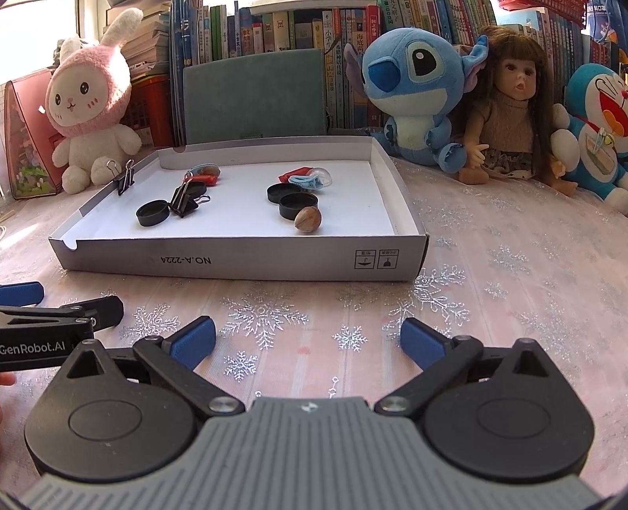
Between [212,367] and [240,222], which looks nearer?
[212,367]

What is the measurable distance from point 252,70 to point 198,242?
312 millimetres

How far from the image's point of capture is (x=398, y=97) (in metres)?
0.30

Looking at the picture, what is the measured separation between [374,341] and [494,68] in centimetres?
37.4

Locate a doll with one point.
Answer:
(506,122)

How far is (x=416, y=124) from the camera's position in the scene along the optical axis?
1.061 ft

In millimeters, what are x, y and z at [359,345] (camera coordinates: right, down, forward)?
(26, 51, 148)

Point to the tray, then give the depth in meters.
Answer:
(236, 263), 0.178 meters

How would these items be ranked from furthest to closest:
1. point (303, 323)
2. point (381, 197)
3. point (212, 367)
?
point (381, 197), point (303, 323), point (212, 367)

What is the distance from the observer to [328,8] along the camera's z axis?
346mm

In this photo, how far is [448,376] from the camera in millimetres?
66

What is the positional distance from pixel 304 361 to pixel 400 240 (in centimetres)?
8.6

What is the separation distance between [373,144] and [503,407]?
336 millimetres

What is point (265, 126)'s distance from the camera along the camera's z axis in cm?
38.7

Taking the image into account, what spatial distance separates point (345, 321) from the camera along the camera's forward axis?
0.528 ft

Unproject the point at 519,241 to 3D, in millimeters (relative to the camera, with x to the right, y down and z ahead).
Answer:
(190, -8, 217)

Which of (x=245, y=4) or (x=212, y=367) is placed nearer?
(x=212, y=367)

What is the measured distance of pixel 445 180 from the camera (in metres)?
0.32

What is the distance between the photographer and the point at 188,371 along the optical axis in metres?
0.07
